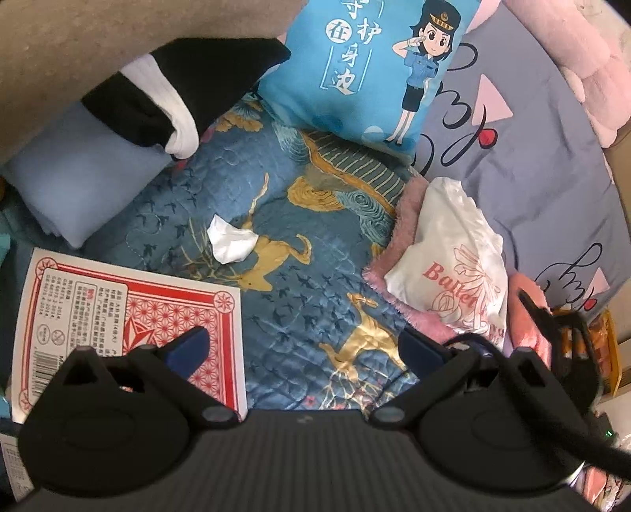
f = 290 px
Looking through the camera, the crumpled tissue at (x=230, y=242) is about 29.6 cm away.
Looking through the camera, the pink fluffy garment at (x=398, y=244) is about 32.8 cm away.
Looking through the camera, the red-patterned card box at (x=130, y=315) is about 17.7 cm away.
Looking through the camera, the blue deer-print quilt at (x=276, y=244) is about 32.5 cm away.
